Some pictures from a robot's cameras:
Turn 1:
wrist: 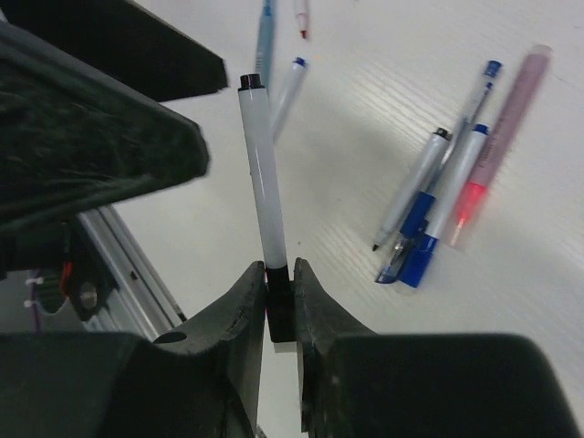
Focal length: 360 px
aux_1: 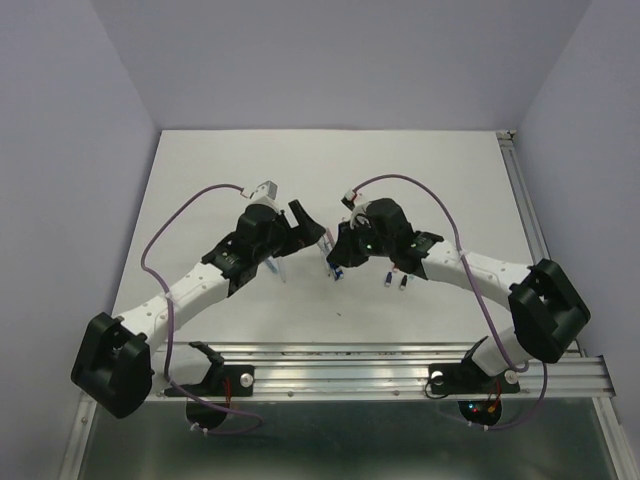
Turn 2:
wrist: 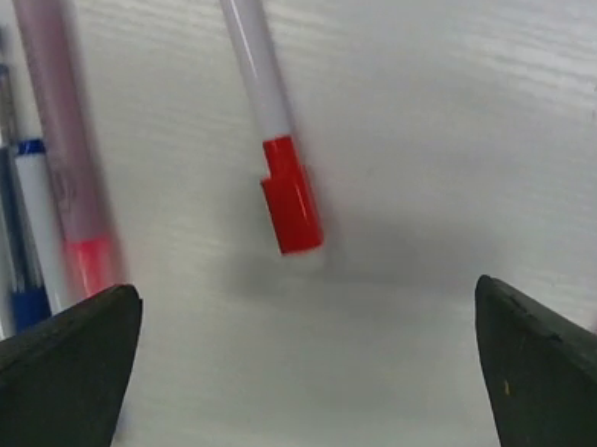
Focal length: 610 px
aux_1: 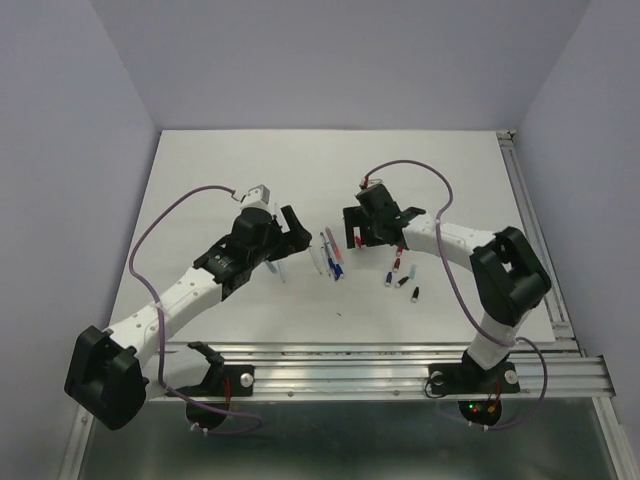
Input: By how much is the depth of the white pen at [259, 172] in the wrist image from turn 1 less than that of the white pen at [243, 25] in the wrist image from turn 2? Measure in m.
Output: 0.041 m.
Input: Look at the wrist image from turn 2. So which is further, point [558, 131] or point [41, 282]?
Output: Point [41, 282].
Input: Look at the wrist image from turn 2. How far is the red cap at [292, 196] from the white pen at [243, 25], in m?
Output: 0.051 m.
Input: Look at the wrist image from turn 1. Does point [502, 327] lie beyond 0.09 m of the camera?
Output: Yep.
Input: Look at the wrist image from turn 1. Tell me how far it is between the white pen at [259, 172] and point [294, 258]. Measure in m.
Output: 0.152 m.
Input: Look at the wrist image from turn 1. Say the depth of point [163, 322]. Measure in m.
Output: 0.348 m.
